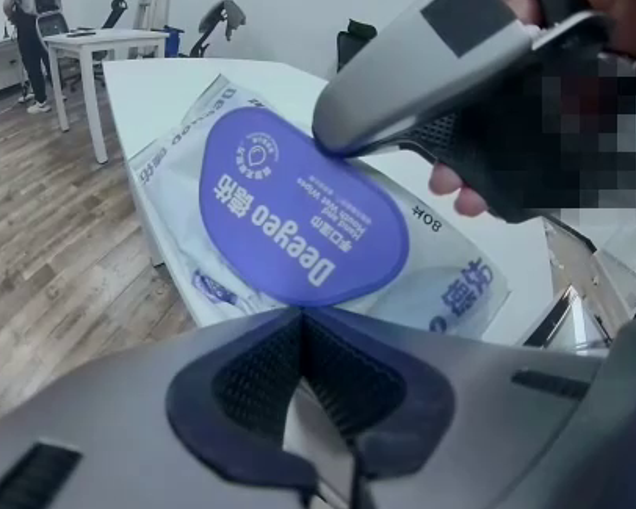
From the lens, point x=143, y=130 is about seven inches away.
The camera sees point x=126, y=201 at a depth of thirty-nine inches.
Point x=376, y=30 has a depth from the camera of sixty-five inches.
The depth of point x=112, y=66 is eleven inches.
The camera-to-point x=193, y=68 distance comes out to sixteen inches.
